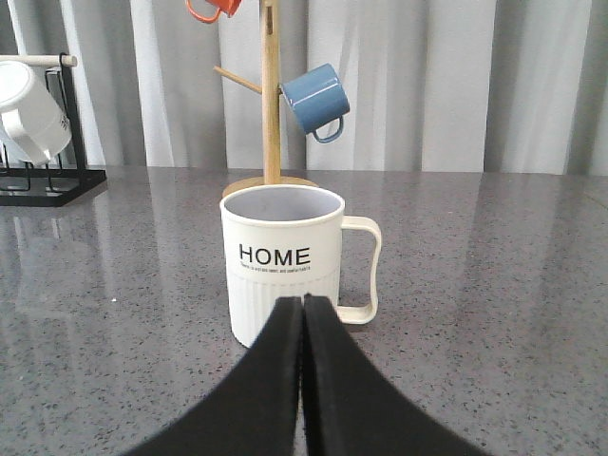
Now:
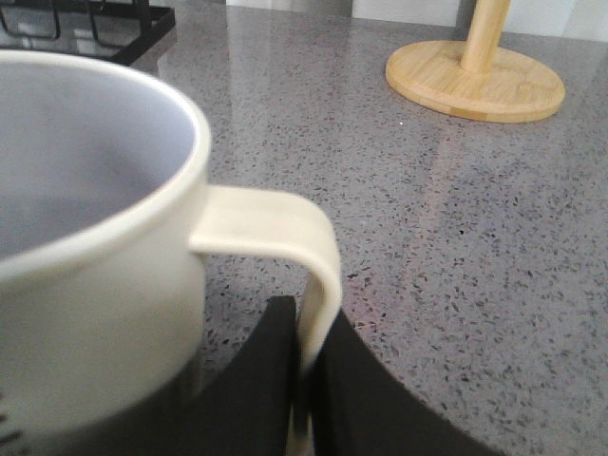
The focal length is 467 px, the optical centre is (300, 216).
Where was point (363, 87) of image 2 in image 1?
[205, 203]
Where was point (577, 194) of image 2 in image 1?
hidden
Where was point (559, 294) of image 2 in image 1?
hidden
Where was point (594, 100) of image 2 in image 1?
hidden
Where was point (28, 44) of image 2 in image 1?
[11, 194]
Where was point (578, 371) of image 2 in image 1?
hidden
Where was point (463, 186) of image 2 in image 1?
hidden
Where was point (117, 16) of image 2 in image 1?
[69, 177]
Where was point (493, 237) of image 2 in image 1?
hidden
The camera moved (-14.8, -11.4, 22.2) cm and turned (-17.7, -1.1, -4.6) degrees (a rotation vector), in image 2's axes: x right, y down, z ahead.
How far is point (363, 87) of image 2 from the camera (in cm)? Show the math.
Same point in image 1: (205, 203)
Lens distortion: small
Without the rotation = (205, 203) rotated by (17.7, 1.1, 4.6) degrees = (216, 45)
Parallax in x = 216 - 363 = -147 px
Pixels from centre = 216 - 300 = -84 px
Depth = (focal length * move right - pixels from centre * move ahead) / parallax = (467 * (-14.8) - (-84) * 22.2) / (-147) = (-6911.6 - (-1864.8)) / (-147) = -5046.8 / (-147) = 34.3 cm
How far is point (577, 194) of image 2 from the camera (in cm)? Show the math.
Same point in image 1: hidden, so can't triangulate
Estimated depth ≈ 25.5 cm
